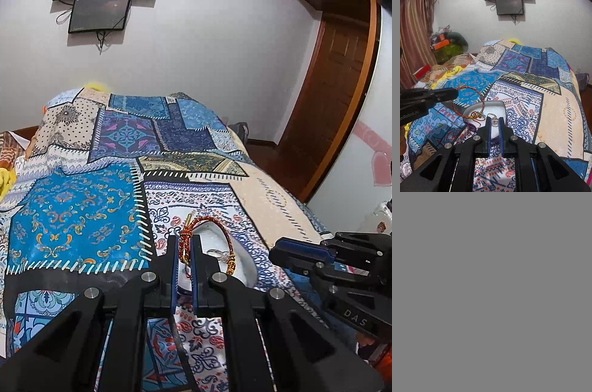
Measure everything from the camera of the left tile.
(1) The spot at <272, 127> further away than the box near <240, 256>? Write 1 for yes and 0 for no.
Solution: 1
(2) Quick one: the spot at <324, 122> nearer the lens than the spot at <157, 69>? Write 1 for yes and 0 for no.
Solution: 0
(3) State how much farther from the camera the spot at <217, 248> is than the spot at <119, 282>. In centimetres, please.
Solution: 3.7 centimetres
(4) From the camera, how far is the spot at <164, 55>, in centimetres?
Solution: 109.0 centimetres
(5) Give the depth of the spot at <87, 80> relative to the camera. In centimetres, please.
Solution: 98.5 centimetres
